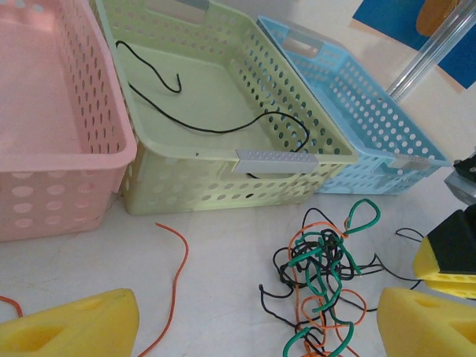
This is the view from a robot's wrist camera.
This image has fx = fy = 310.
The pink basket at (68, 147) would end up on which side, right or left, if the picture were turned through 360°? Left.
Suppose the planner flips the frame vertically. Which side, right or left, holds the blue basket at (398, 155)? Right.
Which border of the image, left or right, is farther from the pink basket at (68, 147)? Right.
